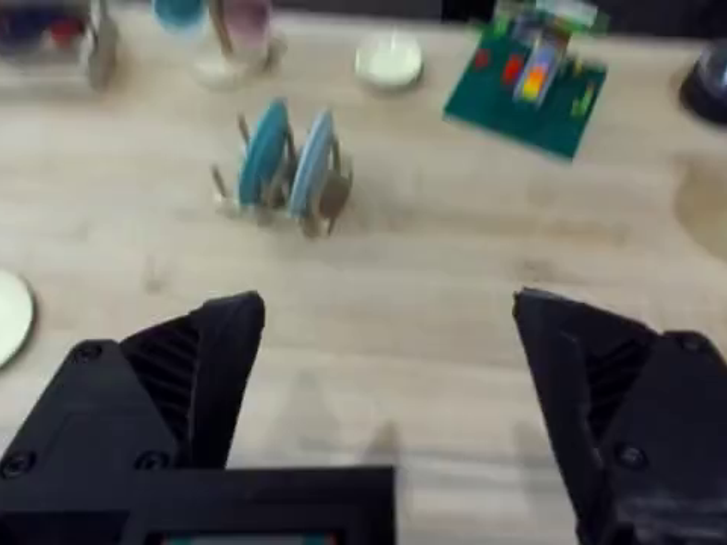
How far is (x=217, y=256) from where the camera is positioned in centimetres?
57.1

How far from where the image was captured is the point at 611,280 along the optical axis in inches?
21.62

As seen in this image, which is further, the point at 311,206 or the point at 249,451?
the point at 311,206

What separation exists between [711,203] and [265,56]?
53.9 centimetres

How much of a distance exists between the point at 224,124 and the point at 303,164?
208 millimetres

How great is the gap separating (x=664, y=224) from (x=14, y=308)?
0.663 metres

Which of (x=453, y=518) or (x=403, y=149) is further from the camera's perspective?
(x=403, y=149)

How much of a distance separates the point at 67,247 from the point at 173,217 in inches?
4.28

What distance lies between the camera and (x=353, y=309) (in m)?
0.544

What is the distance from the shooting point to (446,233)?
576 millimetres

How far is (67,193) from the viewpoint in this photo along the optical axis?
1.993 feet

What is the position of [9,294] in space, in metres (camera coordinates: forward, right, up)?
(0.557, -0.346, -0.021)

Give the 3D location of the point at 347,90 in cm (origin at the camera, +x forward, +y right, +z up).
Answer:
(66.3, -1.9, 22.0)

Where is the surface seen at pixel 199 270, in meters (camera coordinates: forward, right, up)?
(0.565, -0.165, 0.002)

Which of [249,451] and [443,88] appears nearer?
[249,451]

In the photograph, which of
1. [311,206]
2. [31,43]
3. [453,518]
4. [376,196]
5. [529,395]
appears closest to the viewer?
[453,518]

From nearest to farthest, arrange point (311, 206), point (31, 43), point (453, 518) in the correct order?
point (453, 518), point (311, 206), point (31, 43)

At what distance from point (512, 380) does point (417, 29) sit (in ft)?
1.517

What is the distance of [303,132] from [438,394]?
33.2cm

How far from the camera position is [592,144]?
0.621 metres

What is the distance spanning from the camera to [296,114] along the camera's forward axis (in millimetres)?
648

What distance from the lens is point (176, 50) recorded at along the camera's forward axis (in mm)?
696

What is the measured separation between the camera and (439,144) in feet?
2.052
